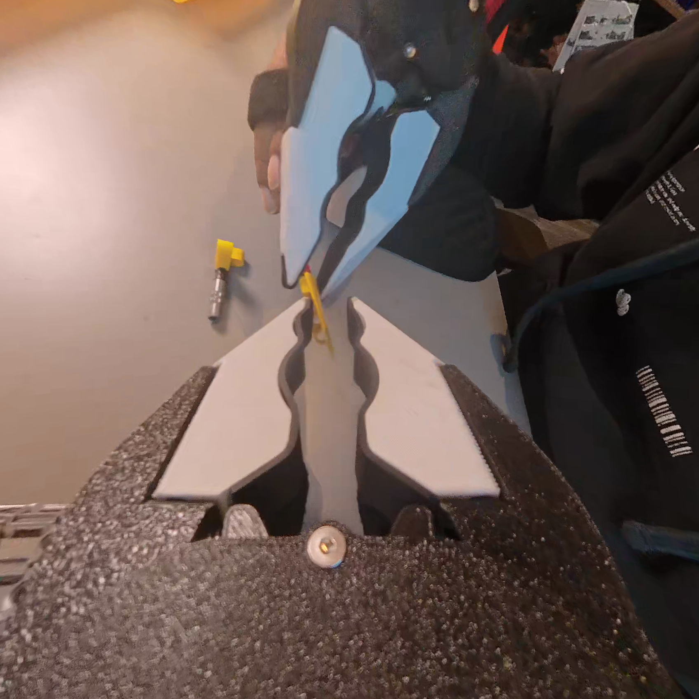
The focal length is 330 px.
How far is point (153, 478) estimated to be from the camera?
6.5 cm

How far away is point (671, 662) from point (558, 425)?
109 mm

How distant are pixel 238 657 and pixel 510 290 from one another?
1.036 ft

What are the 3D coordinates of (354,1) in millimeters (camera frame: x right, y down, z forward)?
(1, -136, 125)

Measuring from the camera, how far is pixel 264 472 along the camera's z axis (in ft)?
0.221

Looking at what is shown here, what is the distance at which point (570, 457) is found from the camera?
8.20 inches

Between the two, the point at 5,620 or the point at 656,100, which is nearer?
the point at 5,620

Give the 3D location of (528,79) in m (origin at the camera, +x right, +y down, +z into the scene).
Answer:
(0.163, -0.248, 0.302)

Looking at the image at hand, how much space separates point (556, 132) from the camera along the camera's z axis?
31.2cm

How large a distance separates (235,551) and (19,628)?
7.0cm

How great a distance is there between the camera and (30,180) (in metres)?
0.168

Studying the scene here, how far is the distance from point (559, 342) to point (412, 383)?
193 millimetres

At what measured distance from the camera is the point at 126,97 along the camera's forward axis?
214 millimetres

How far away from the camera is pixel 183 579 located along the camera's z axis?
0.049 metres

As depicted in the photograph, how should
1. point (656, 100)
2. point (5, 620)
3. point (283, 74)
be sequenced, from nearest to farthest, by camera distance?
point (5, 620) < point (283, 74) < point (656, 100)

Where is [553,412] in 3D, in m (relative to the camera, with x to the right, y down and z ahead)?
(0.132, 0.040, 0.224)

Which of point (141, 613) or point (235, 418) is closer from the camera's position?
point (141, 613)

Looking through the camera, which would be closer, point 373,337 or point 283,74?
point 373,337

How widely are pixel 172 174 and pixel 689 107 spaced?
0.347 meters

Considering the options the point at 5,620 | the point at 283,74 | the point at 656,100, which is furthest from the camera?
the point at 656,100

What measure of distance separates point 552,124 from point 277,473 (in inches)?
15.92

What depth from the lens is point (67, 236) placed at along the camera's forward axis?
16.4cm

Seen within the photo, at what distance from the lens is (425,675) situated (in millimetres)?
42
